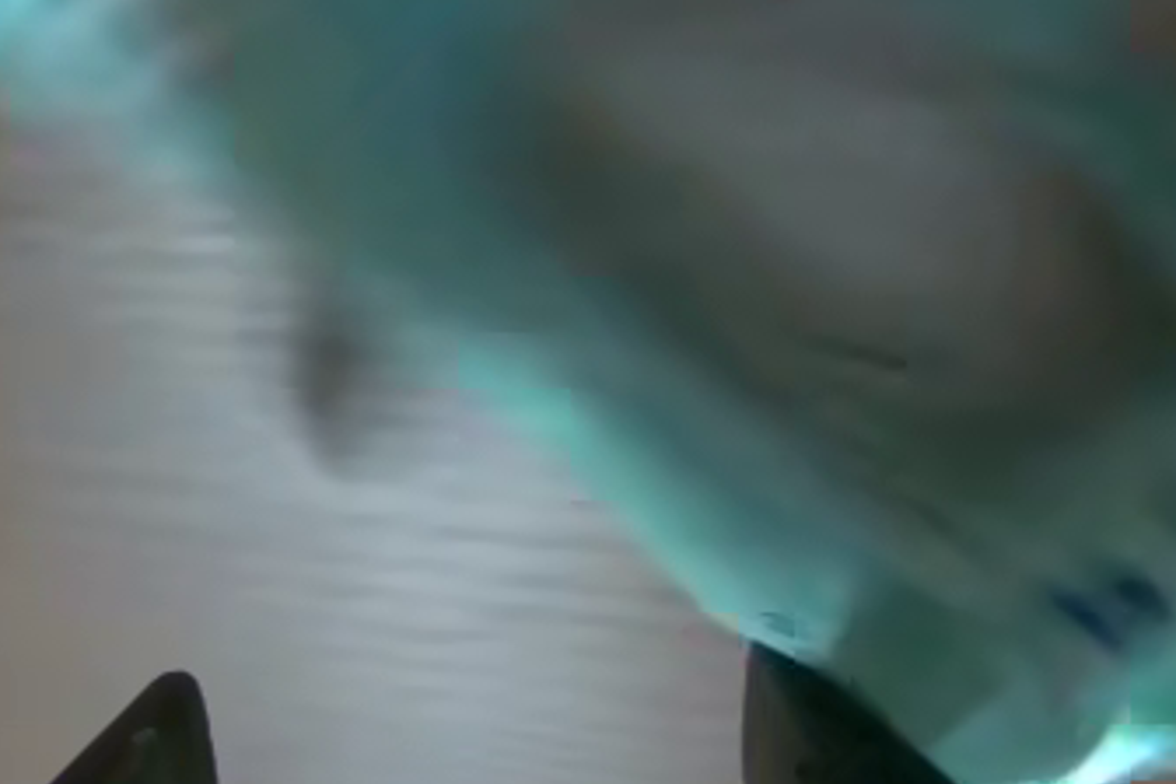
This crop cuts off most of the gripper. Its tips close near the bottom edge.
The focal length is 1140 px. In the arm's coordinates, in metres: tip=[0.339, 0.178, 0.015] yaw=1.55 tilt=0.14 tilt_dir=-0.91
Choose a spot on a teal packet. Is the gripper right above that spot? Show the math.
Teal packet: at (845, 243)
Going straight down, the gripper lands at: (477, 551)
Offset right in the image ≈ 0.030 m
Offset up in the image ≈ 0.038 m
Image right, in the arm's axes = (cos(yaw), sin(yaw)) = (cos(1.55), sin(1.55)) = (0.021, 1.000)
Image up, in the arm's axes = (-sin(yaw), cos(yaw)) = (-1.000, 0.021)
Move = offset right × image right + offset up × image up = 0.030 × (0.021, 1.000) + 0.038 × (-1.000, 0.021) = (-0.037, 0.031) m
Goal = tip + move = (0.339, 0.178) + (-0.037, 0.031) = (0.302, 0.209) m
Length of the move = √((-0.037)² + 0.031²) = 0.048 m
Lined up (within 0.02 m)? 0.048 ≥ 0.02, so no
